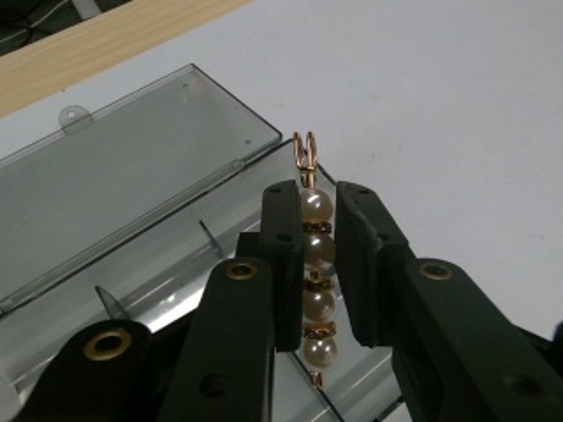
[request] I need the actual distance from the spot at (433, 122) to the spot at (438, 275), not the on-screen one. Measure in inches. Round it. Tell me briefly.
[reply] Best guess: 8 in.
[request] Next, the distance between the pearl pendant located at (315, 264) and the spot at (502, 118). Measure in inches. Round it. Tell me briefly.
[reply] Around 8 in.
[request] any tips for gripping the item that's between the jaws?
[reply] Use a light, steady grip so the beads don't get scratched or slip out.
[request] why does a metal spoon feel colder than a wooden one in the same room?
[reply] Metal conducts heat away from your hand faster than wood does.
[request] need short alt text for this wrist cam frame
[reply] Gripper holding a pearl-beaded piece over a clear box
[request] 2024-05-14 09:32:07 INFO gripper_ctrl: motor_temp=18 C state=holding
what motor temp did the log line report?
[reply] The log line reported a motor temp of 18 C.
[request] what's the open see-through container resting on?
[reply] A white surface
